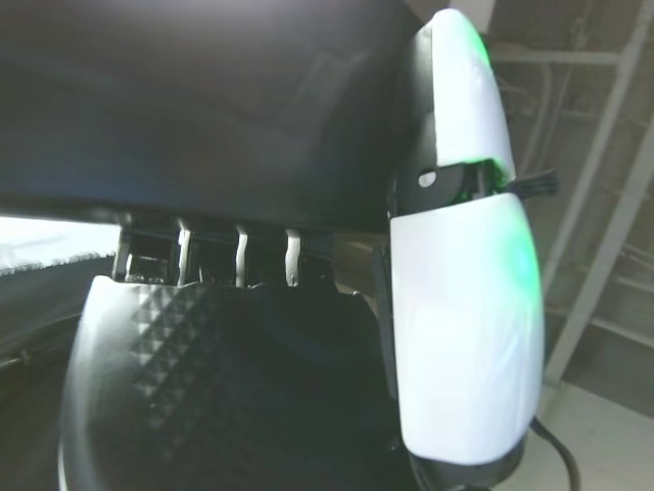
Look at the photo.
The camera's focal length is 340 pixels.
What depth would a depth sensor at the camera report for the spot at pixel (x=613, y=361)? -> About 7.1 ft.
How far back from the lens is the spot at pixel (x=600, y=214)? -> About 6.1 ft.
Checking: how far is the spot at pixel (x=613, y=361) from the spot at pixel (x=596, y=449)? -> About 1.9 ft.
